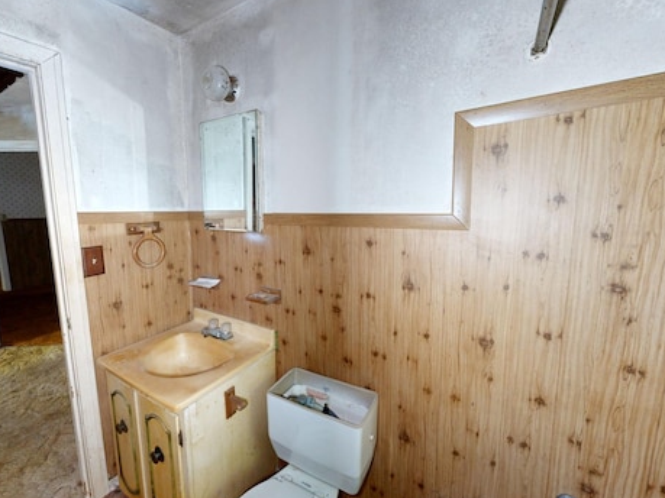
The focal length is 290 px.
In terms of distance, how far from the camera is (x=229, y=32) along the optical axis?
148 cm

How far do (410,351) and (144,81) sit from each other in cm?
189

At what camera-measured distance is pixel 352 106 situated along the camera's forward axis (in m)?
1.22

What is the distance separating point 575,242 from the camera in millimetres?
965

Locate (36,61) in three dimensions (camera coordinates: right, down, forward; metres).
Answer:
(-1.24, -0.78, 1.09)

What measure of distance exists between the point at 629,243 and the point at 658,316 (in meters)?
0.21

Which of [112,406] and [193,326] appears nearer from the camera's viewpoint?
[112,406]

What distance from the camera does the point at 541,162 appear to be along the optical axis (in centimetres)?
98

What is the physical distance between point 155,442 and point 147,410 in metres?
0.14

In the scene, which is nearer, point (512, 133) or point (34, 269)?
point (512, 133)

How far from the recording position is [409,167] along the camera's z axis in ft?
3.77

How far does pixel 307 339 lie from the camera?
146cm

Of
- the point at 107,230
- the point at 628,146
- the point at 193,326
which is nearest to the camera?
the point at 628,146

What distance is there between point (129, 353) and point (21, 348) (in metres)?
2.56

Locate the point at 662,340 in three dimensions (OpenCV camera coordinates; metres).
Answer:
(0.89, 0.25, 0.91)

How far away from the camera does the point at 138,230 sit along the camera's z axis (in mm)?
1505

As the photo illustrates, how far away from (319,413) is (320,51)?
1.49m

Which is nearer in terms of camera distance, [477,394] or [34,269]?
[477,394]

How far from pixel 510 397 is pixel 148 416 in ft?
4.65

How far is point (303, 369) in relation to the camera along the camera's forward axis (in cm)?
146

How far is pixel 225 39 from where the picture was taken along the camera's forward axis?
4.90 feet

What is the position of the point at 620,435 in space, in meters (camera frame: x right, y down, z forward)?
(0.84, 0.55, 0.98)

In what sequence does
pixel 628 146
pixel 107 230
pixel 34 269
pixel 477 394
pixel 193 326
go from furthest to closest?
pixel 34 269
pixel 193 326
pixel 107 230
pixel 477 394
pixel 628 146
